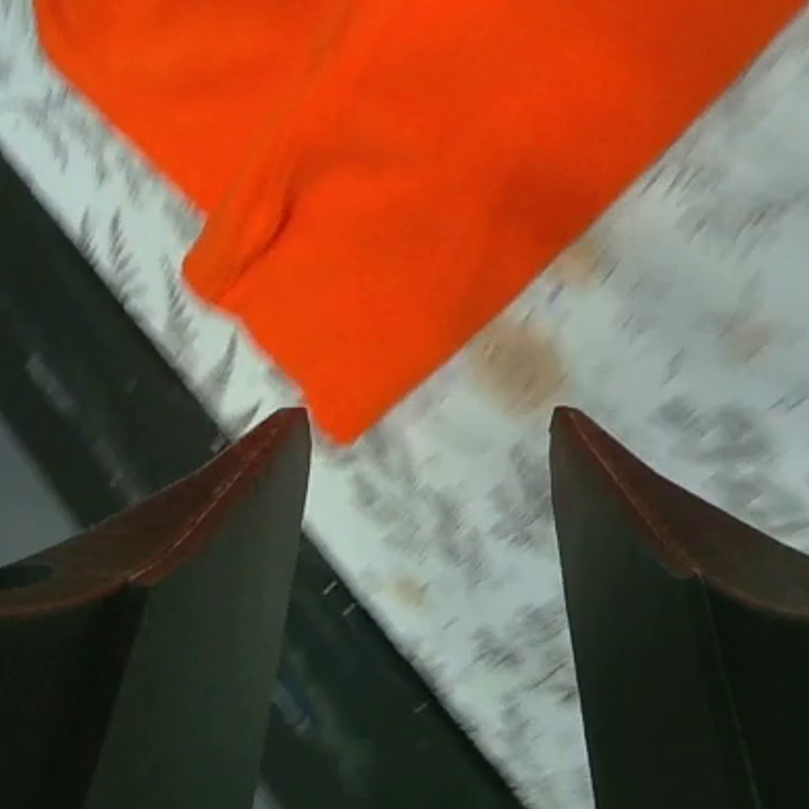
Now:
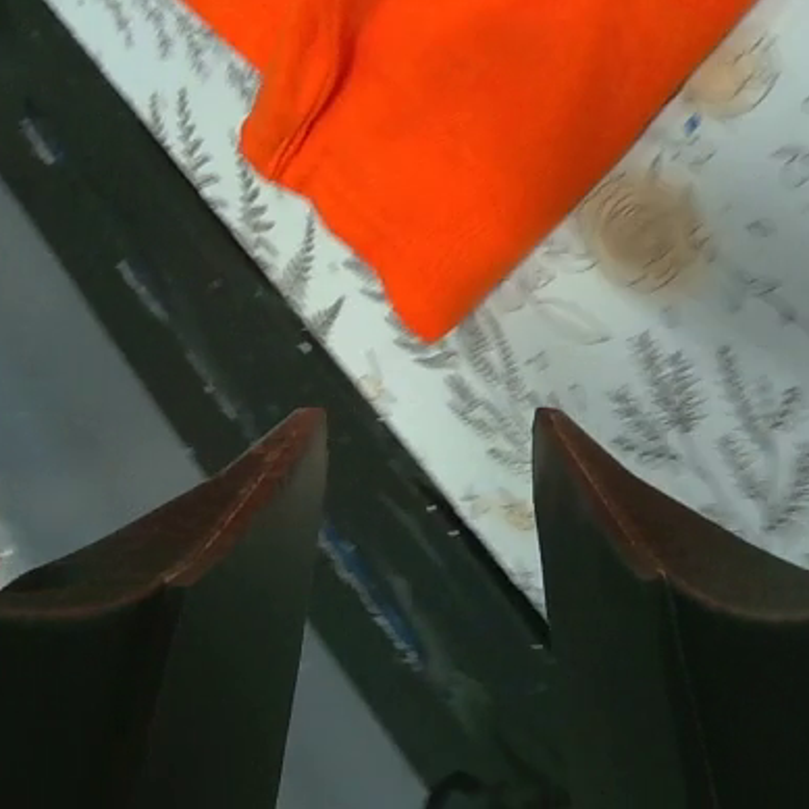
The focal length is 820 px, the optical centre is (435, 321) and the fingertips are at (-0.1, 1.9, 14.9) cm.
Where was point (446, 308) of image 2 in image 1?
[359, 414]
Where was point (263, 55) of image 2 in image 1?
[207, 199]
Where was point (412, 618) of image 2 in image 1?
[307, 689]
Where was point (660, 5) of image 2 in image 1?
[535, 213]
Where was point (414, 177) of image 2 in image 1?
[339, 312]
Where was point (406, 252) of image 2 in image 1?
[327, 368]
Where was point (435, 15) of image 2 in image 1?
[365, 196]
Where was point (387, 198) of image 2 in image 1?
[313, 325]
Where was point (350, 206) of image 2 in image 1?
[280, 329]
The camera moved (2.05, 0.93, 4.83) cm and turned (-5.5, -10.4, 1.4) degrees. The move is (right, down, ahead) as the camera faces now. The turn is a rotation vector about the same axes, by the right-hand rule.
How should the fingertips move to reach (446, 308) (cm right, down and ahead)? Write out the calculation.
Match in image 1: (359, 414)
Lens distortion: small
Corrected for the turn = (359, 414) rotated by (5.5, 10.4, -1.4) degrees = (510, 335)
Parallax in x = 510 - 446 = 64 px
Pixels from centre = 510 - 435 = 75 px
Depth = (focal length × move right - pixels from centre × move ahead) / parallax = (820 × 2.05 - 75 × 4.83) / 64 = (1681 - 362.25) / 64 = 1318.75 / 64 = 20.6 cm
Right of the camera = (x - centre x) × depth / focal length = (446 - 435) × 20.6 / 820 = 0.3 cm
Down from the camera = (y - centre y) × depth / focal length = (308 - 321) × 20.6 / 820 = -0.3 cm
From the fingertips = (right, down, depth) - fingertips = (0.3, -0.3, 20.6) - (-0.1, 1.9, 14.9) = (0.4, -2.2, 5.7) cm
If I closed now, would that point be between the fingertips? no
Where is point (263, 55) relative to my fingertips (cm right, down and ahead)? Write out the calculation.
Match in image 1: (207, 199)
Lens distortion: small
Corrected for the turn = (207, 199) rotated by (5.5, 10.4, -1.4) degrees = (355, 126)
Parallax in x = 355 - 263 = 92 px
Pixels from centre = 355 - 435 = -80 px
Depth = (focal length × move right - pixels from centre × move ahead) / parallax = (820 × 2.05 - (-80) × 4.83) / 92 = (1681 - (-386.4)) / 92 = 2067.4 / 92 = 22.5 cm
Right of the camera = (x - centre x) × depth / focal length = (263 - 435) × 22.5 / 820 = -4.7 cm
Down from the camera = (y - centre y) × depth / focal length = (55 - 321) × 22.5 / 820 = -7.3 cm
From the fingertips = (right, down, depth) - fingertips = (-4.7, -7.3, 22.5) - (-0.1, 1.9, 14.9) = (-4.6, -9.2, 7.6) cm
If I closed now, would that point be between the fingertips? no
